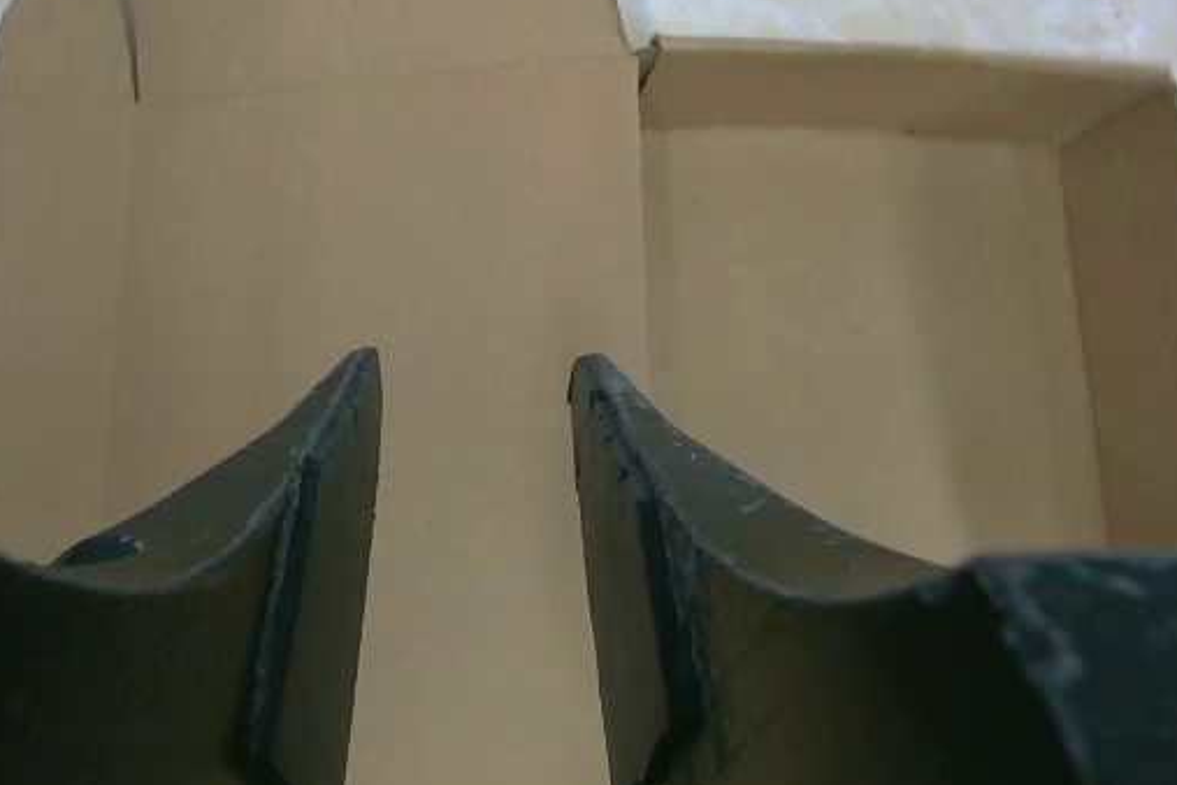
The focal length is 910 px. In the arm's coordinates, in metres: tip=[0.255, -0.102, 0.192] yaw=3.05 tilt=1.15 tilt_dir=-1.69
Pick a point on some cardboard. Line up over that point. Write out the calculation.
Cardboard: at (363, 121)
Spot straight below the gripper: (466, 443)
Error right in the image: about -0.034 m
Error up in the image: about 0.102 m
Image right, in the arm's axes = (cos(yaw), sin(yaw)) = (cos(3.05), sin(3.05)) = (-0.996, 0.091)
Image up, in the arm's axes = (-sin(yaw), cos(yaw)) = (-0.091, -0.996)
Move = error right * image right + error up * image up = -0.034 * (-0.996, 0.091) + 0.102 * (-0.091, -0.996) = (0.025, -0.105) m
New position = tip + move = (0.255, -0.102) + (0.025, -0.105) = (0.280, -0.207) m
Length of the move = sqrt(0.025^2 + (-0.105)^2) = 0.108 m
Lined up before moving (within 0.02 m)? 0.108 >= 0.02, so no
